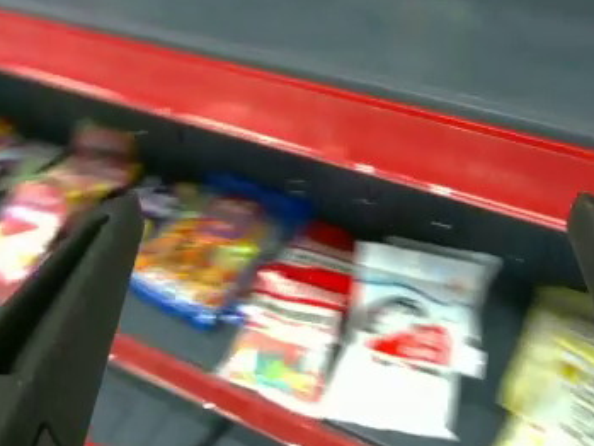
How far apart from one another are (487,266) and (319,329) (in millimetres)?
217

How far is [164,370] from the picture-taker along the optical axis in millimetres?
675

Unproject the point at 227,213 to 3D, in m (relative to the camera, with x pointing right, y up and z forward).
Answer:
(-0.096, 0.012, 0.789)

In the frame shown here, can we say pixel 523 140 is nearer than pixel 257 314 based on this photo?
Yes

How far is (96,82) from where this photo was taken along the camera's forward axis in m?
0.366

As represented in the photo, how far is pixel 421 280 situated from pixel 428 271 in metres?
0.014

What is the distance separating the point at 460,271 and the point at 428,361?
0.400ft

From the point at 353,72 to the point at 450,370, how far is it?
40.4 centimetres

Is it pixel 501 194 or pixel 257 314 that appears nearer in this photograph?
pixel 501 194

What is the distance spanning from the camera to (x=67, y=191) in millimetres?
845

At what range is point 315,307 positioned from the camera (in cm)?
65.1

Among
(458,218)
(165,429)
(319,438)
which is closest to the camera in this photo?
(319,438)

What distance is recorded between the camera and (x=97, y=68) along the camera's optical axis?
36.2 centimetres

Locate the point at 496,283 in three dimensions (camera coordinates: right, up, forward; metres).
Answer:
(0.255, -0.078, 0.707)

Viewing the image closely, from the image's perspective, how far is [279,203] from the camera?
0.801 metres

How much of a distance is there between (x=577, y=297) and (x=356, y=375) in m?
0.301

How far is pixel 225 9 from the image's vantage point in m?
0.375

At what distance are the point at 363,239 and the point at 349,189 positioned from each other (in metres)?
0.075

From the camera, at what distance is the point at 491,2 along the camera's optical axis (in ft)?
1.251

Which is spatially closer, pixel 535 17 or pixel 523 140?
pixel 523 140

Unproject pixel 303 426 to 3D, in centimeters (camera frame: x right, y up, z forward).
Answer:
(0.8, -22.0, 60.0)

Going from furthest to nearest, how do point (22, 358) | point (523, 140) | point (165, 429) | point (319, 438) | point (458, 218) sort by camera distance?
point (165, 429), point (458, 218), point (319, 438), point (523, 140), point (22, 358)

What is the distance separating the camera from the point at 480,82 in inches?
11.62
